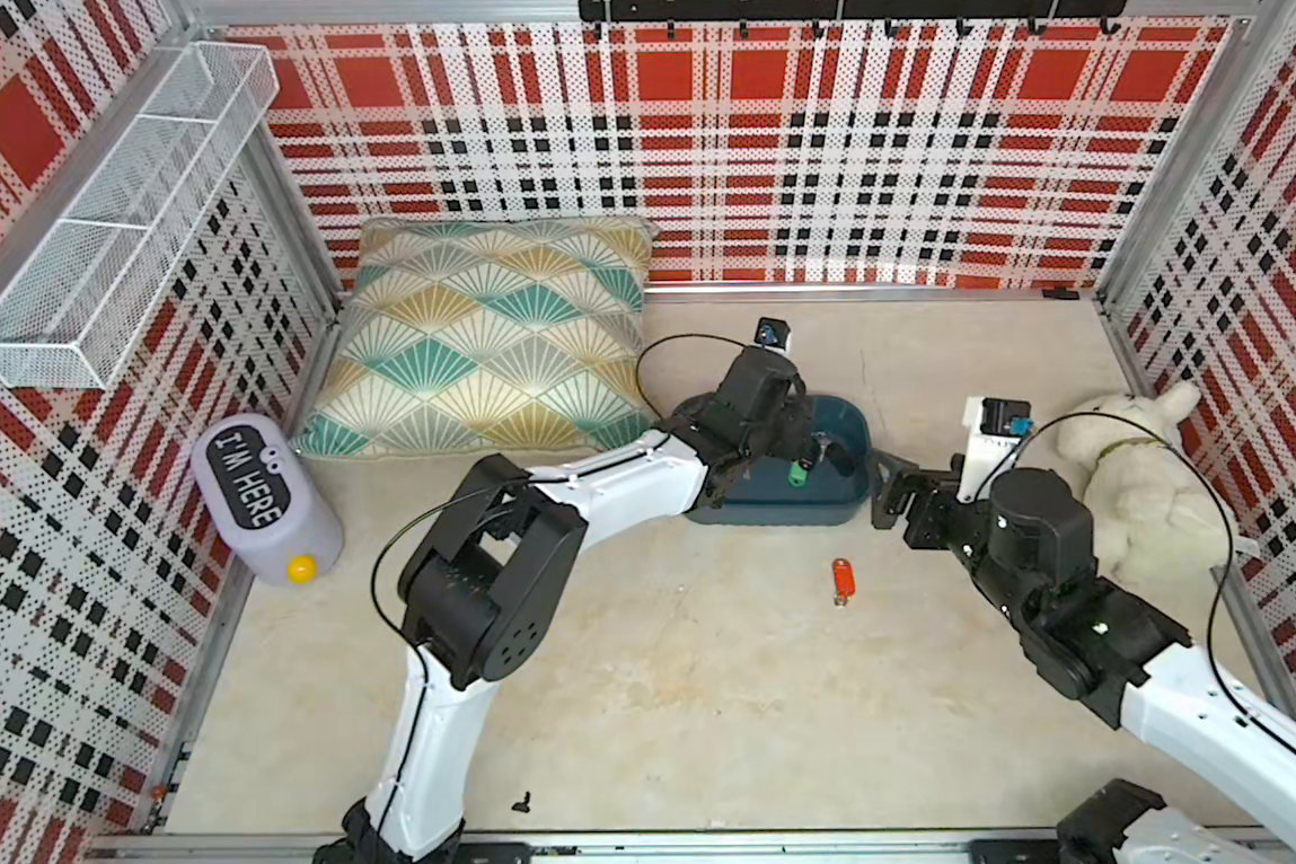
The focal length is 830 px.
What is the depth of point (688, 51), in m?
0.989
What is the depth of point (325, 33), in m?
0.955
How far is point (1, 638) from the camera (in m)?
0.681
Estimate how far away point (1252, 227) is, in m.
0.975
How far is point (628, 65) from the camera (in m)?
1.003
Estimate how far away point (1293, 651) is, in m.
0.923
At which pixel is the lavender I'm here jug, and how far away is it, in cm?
(276, 520), 87.6 cm
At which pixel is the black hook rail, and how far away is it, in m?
(1036, 7), 0.901 m
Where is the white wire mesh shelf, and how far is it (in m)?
(71, 306), 0.703 m
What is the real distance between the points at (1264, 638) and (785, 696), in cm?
57.0
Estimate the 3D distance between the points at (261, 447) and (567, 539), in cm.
57.1
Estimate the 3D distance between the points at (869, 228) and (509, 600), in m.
0.872
